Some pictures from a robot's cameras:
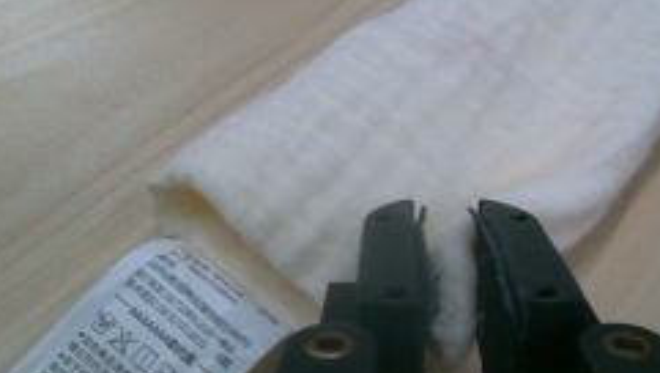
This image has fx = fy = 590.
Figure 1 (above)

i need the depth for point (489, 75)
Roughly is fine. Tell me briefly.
14 cm from the camera.
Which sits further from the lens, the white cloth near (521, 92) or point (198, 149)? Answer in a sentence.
It would be the white cloth near (521, 92).
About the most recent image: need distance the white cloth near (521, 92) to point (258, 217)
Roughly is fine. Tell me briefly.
About 8 cm apart.
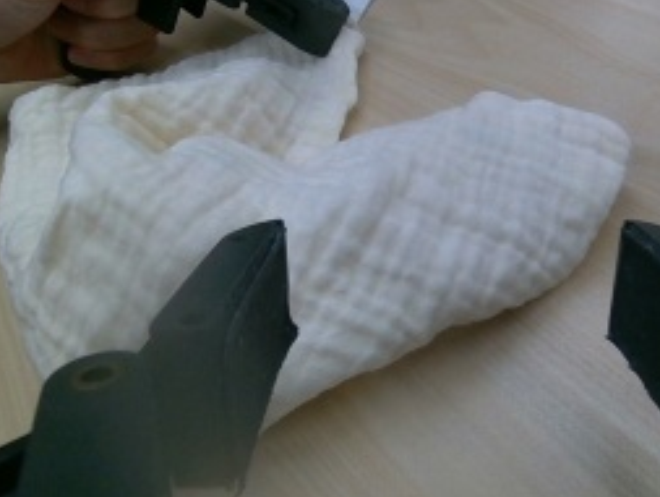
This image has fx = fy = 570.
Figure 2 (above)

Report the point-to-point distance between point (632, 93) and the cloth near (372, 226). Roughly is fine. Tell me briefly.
11 cm or so.
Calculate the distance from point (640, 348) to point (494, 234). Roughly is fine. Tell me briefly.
About 7 cm.
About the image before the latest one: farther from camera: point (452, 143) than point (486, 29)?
Nope.
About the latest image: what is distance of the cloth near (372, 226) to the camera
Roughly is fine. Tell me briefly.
Somewhere near 15 cm.
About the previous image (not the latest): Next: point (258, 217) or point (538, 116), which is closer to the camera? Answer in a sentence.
I'd say point (258, 217).
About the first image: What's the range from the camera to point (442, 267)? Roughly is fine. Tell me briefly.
Maybe 10 cm.
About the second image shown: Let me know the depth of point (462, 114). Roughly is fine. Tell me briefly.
Somewhere near 17 cm.
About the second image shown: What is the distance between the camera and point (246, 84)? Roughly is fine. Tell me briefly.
22 cm.
